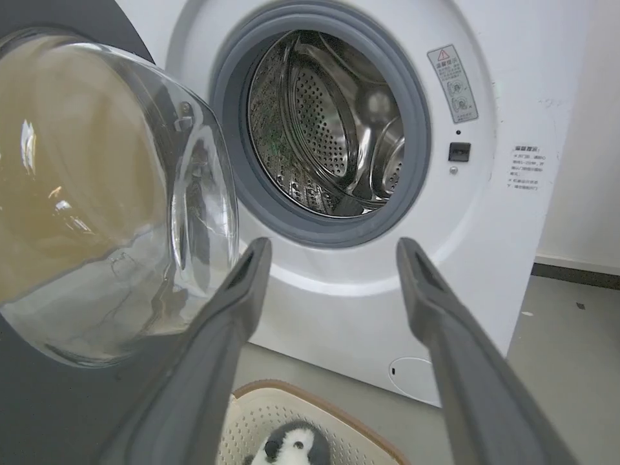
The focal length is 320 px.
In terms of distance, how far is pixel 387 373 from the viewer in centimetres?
56.2

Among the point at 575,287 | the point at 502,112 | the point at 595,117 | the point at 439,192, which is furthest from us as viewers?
the point at 575,287

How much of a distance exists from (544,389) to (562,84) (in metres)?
0.581

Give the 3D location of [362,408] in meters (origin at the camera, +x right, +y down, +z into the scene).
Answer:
(0.100, 0.332, 0.590)

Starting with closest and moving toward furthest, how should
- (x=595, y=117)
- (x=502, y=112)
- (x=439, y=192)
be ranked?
1. (x=502, y=112)
2. (x=439, y=192)
3. (x=595, y=117)

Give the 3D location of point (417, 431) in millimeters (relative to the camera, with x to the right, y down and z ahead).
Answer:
(189, 350, 541)

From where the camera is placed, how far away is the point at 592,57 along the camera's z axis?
586 millimetres

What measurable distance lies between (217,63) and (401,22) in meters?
0.261

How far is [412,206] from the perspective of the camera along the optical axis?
1.351 ft

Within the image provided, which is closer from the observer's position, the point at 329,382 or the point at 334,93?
the point at 329,382

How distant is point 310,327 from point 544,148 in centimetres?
46.0

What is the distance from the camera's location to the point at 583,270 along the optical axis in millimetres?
775

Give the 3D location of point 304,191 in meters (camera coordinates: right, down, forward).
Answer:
(-0.012, -0.104, 0.797)

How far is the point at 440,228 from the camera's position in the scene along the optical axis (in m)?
0.404

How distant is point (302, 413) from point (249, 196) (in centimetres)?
35.0

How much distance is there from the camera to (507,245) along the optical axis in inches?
13.97

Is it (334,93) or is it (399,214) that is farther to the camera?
(334,93)

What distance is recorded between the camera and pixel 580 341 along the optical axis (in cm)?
65.1

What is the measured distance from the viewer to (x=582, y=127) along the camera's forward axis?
2.123ft

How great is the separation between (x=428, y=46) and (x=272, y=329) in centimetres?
55.4

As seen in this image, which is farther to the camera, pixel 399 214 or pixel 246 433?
pixel 246 433

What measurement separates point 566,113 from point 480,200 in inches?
4.55

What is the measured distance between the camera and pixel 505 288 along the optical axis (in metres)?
0.382
